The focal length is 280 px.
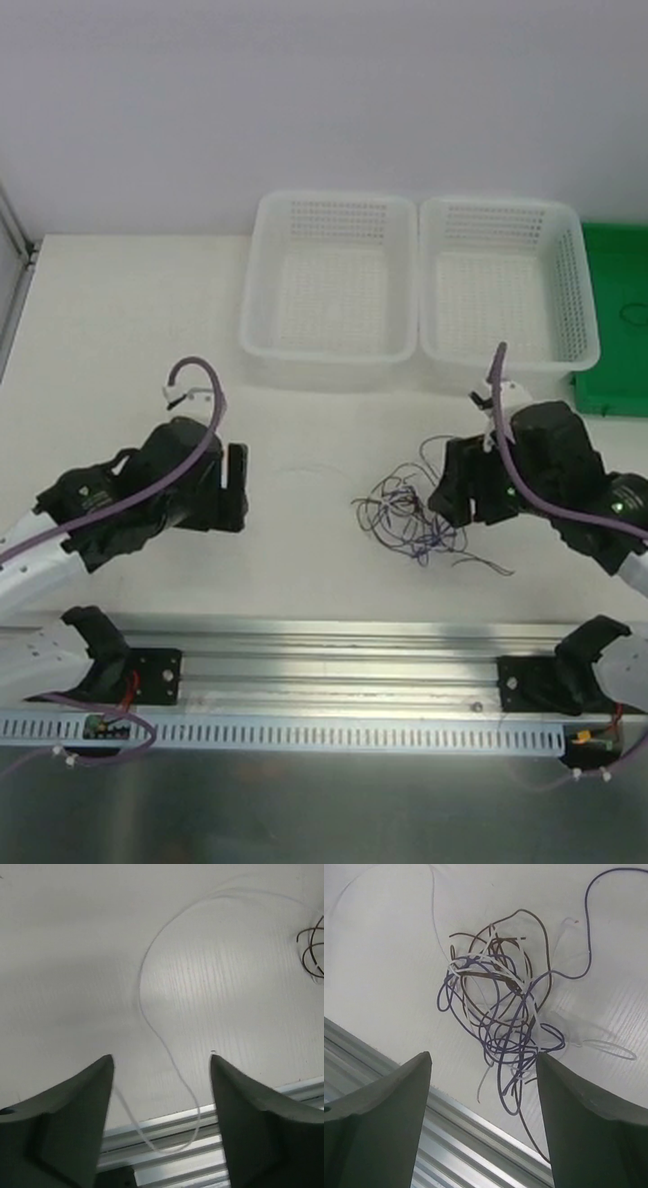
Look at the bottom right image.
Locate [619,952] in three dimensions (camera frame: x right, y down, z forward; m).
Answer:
(0.126, -0.069, 0.268)

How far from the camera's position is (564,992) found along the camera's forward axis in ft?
0.932

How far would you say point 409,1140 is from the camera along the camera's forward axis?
112 millimetres

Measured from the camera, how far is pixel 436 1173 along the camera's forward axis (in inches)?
13.45

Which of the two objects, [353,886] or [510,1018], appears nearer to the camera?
[510,1018]

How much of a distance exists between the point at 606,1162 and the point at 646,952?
0.251 m

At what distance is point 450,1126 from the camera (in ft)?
1.092

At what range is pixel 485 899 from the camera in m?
0.301

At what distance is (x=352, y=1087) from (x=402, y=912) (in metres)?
0.230

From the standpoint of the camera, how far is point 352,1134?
0.064m

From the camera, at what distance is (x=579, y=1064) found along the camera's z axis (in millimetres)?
285

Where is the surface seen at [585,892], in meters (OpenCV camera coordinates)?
(0.095, -0.128, 0.272)

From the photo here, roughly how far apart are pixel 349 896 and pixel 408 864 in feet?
0.283

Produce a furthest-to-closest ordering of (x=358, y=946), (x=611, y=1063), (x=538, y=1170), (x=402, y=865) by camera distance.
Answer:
1. (x=358, y=946)
2. (x=402, y=865)
3. (x=538, y=1170)
4. (x=611, y=1063)

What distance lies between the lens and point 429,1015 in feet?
1.082

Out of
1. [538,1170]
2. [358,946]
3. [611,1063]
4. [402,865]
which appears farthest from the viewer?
[358,946]

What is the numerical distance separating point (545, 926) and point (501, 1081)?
167 mm

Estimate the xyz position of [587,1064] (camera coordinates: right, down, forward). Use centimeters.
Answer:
(10.1, 3.8, 28.3)

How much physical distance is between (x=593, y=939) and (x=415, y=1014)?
0.207 m

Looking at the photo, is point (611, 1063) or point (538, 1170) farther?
point (538, 1170)

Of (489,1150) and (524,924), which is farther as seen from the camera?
(489,1150)

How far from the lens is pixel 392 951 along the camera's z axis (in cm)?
33.8

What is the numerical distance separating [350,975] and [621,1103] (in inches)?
14.01
